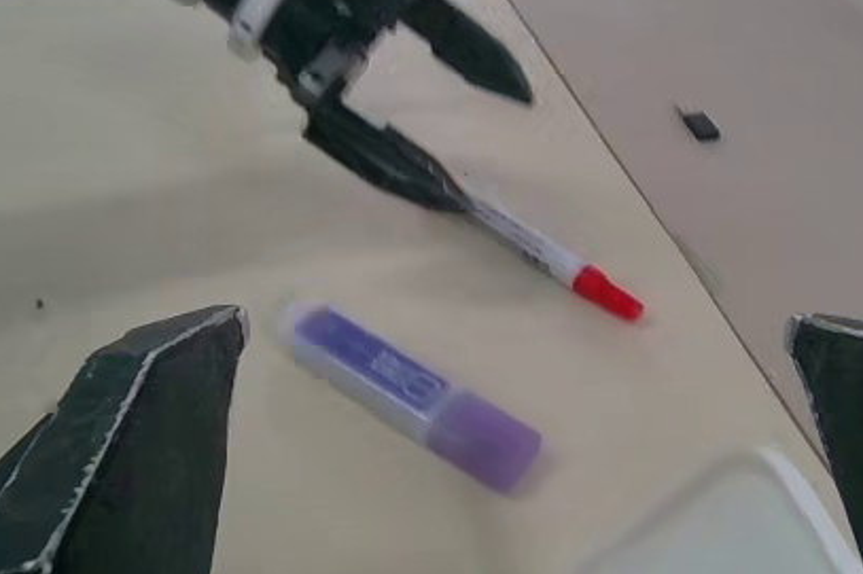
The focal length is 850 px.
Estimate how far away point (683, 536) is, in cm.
22.4
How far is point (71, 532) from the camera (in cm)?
6.0
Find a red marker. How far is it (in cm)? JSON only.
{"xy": [529, 242], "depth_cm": 38.9}
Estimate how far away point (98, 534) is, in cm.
6.4
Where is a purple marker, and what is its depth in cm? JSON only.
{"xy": [476, 435], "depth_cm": 29.8}
